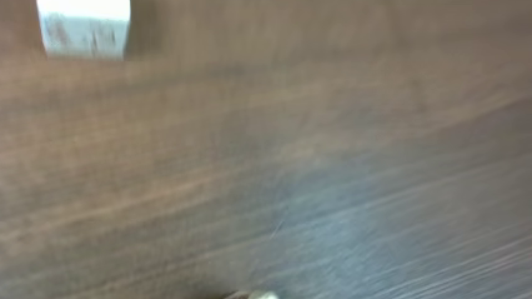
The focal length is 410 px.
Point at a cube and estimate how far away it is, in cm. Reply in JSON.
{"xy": [85, 6], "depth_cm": 13.7}
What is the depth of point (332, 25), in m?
0.20
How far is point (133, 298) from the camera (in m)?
0.15
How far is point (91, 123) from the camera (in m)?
0.16
